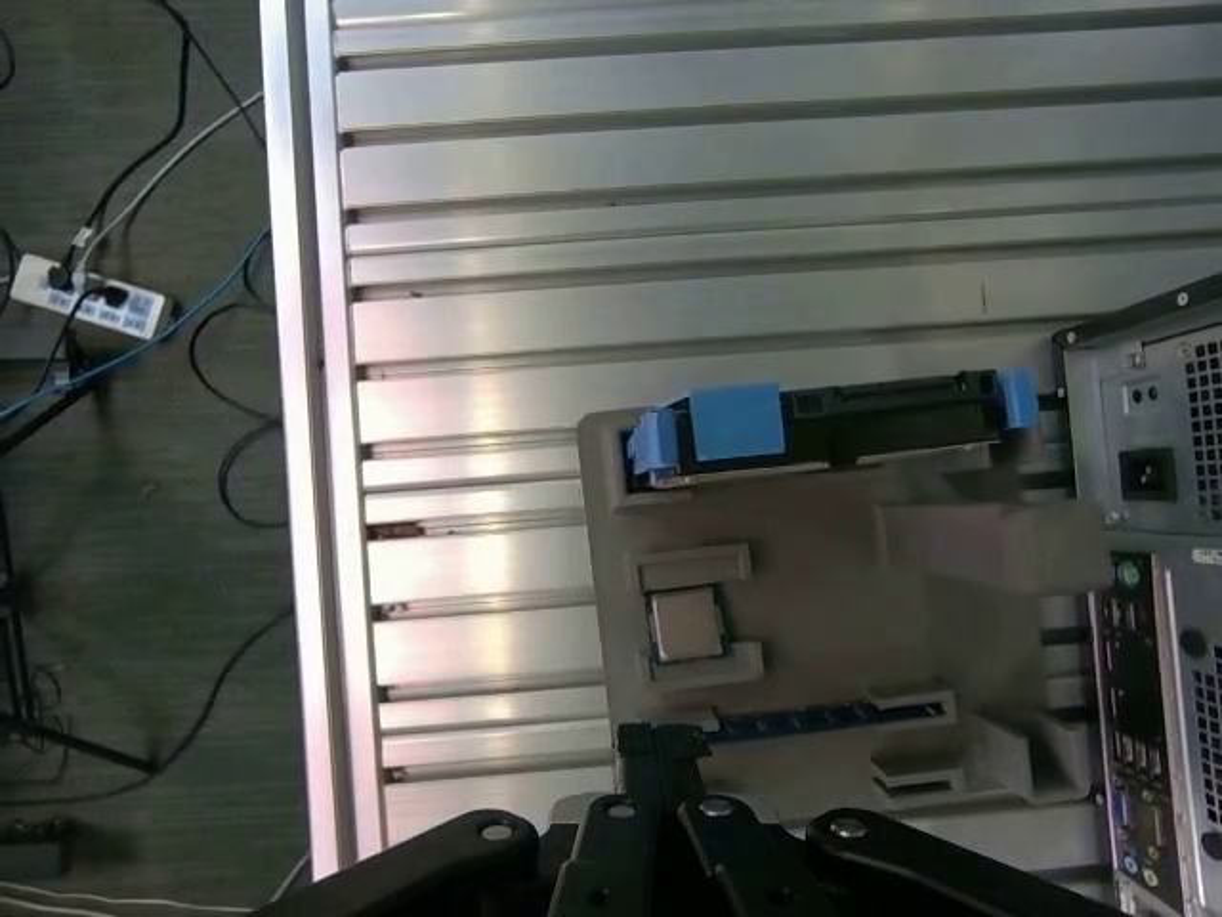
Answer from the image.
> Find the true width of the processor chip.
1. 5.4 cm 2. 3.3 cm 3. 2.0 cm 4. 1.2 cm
2.
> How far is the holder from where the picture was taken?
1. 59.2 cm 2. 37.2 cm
2.
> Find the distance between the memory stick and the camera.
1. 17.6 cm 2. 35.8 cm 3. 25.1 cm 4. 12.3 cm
2.
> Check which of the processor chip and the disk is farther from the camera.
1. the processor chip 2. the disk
1.
